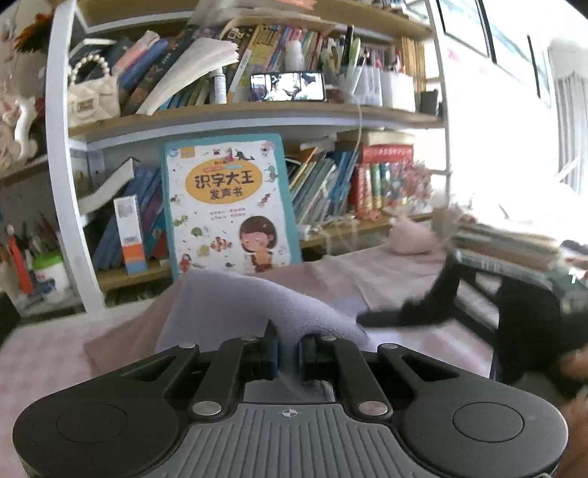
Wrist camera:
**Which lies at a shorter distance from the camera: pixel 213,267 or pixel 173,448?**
pixel 173,448

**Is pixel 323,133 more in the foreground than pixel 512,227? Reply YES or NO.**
NO

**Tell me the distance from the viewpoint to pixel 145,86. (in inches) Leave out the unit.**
17.3

